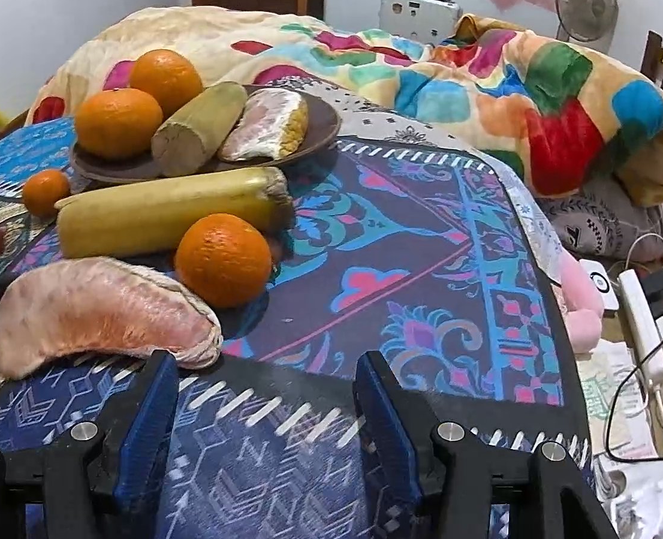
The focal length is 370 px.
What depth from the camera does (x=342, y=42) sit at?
2.661ft

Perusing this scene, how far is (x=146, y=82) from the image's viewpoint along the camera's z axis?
8.78 inches

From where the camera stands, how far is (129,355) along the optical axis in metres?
0.114

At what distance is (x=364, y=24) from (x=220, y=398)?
6.793 ft

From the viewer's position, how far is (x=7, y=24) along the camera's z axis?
761 millimetres

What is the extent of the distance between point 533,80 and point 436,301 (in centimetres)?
63.6

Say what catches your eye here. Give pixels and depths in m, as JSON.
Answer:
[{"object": "mandarin", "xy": [223, 260], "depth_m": 0.126}, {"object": "pomelo segment", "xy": [102, 313], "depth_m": 0.113}]

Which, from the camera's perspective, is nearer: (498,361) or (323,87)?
(498,361)

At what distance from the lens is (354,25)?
66.23 inches

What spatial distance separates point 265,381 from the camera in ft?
0.402

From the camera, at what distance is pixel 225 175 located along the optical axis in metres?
0.155

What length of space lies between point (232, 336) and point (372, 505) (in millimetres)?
80

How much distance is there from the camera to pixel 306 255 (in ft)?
0.564

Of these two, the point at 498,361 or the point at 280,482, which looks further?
the point at 498,361

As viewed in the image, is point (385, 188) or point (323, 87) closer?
point (385, 188)

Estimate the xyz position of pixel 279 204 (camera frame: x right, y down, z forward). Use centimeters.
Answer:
(-2.2, -2.8, 15.6)

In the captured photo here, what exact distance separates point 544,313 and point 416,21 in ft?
5.409

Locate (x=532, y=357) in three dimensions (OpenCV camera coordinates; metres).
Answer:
(0.087, 0.036, 0.139)
